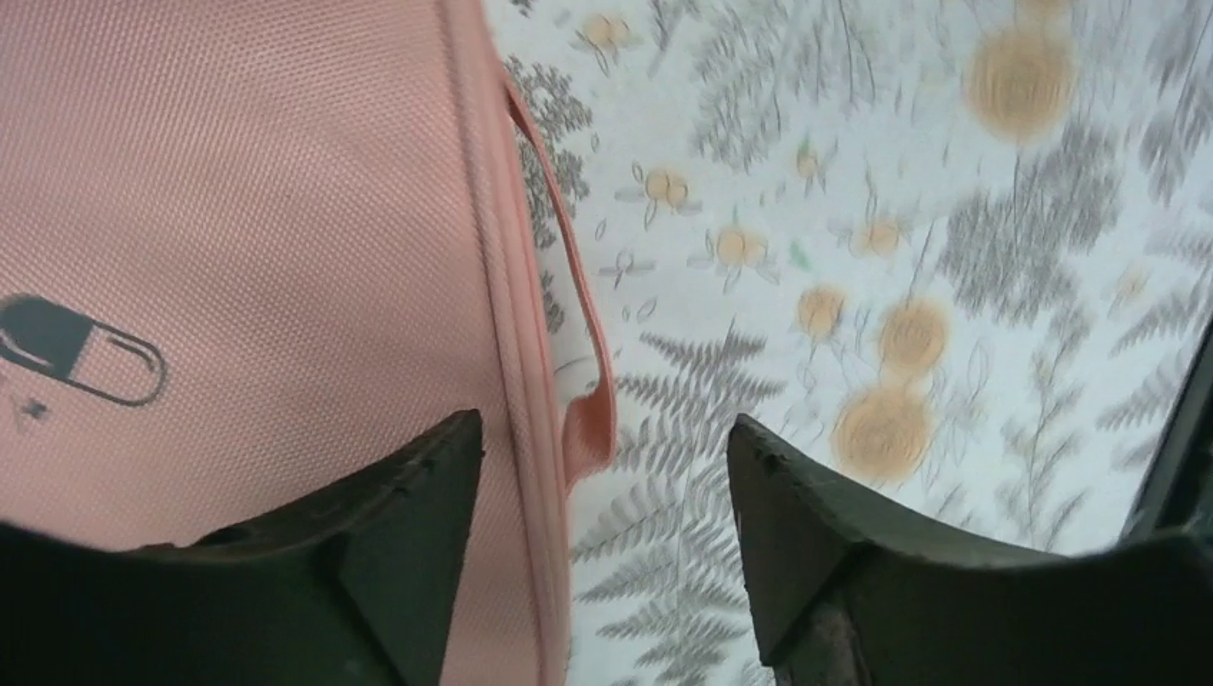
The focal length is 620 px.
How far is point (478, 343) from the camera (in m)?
0.153
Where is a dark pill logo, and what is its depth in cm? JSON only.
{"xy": [56, 342], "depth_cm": 14.5}
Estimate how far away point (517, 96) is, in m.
0.231
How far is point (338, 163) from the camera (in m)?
0.147
